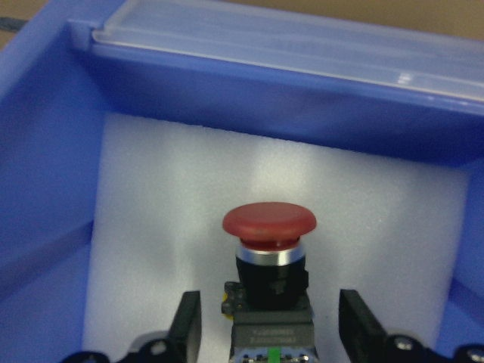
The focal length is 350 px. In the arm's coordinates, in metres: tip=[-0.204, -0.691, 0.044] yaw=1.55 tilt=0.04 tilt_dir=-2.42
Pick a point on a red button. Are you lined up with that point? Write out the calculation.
Red button: at (268, 226)
Going straight down, the gripper lands at: (270, 310)
Offset right in the image ≈ -0.002 m
Offset up in the image ≈ 0.042 m
Image right, in the arm's axes = (cos(yaw), sin(yaw)) = (cos(1.55), sin(1.55)) = (0.021, 1.000)
Image up, in the arm's axes = (-sin(yaw), cos(yaw)) = (-1.000, 0.021)
Move = offset right × image right + offset up × image up = -0.002 × (0.021, 1.000) + 0.042 × (-1.000, 0.021) = (-0.042, -0.001) m
Target = tip + move = (-0.204, -0.691) + (-0.042, -0.001) = (-0.246, -0.692) m
Distance to move = √((-0.042)² + (-0.001)²) = 0.042 m
Lined up (within 0.02 m)? 0.042 ≥ 0.02, so no
